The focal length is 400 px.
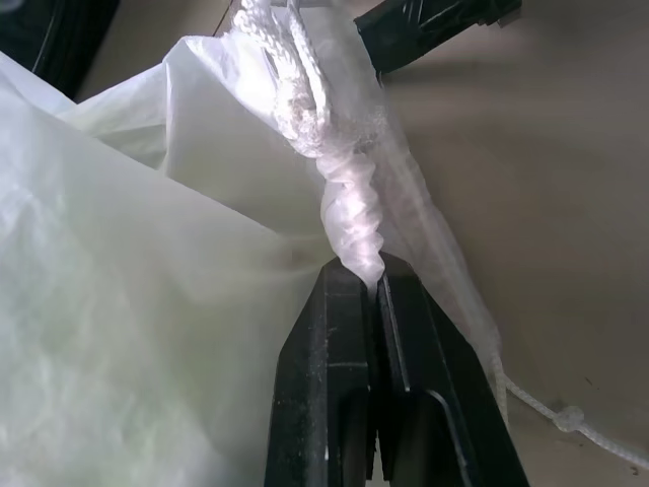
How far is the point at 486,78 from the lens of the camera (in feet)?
0.56

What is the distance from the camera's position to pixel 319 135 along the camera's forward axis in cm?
7.5

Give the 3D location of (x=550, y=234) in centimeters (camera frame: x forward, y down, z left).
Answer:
(14.4, -0.4, -8.1)

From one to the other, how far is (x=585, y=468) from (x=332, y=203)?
0.363ft

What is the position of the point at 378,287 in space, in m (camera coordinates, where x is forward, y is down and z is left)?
(0.073, 0.008, -0.010)

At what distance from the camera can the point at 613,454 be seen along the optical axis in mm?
117

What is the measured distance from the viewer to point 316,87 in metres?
0.07

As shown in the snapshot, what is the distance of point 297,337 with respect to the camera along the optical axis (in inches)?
2.63

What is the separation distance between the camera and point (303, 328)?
2.66 inches

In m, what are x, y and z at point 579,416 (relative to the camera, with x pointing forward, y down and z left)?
(0.121, 0.053, -0.078)

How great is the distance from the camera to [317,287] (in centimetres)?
7.3

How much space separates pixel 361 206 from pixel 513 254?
0.279ft

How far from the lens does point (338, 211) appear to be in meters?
0.08

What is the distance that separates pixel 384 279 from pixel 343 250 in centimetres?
1.0

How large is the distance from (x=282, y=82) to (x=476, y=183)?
0.328ft

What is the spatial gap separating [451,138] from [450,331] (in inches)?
4.56

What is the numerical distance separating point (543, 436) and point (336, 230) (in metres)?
0.10

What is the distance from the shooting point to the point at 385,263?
0.252 feet
